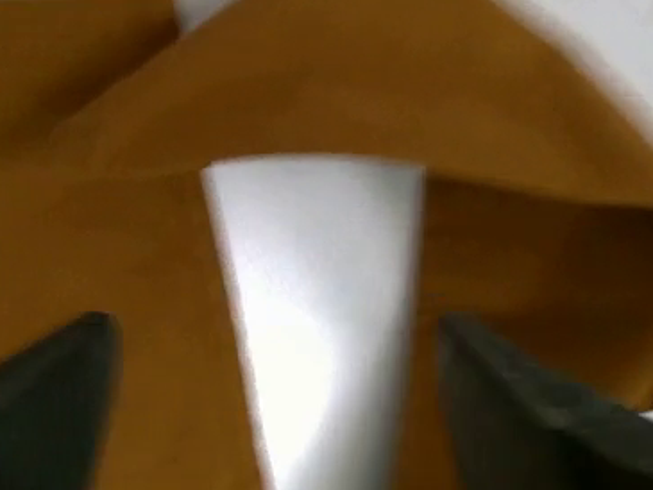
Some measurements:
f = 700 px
> How far does the camera sit from pixel (464, 99) (m)?
Approximately 0.275 metres.
> Which sits closer to the camera, pixel (79, 263) or pixel (498, 356), in this frame?
Looks like pixel (498, 356).
> Q: distance between pixel (507, 283) and pixel (498, 356) (m)?
I'd say 0.243 metres.
> Range to pixel (637, 13) (m)?
Roughly 0.450 metres.
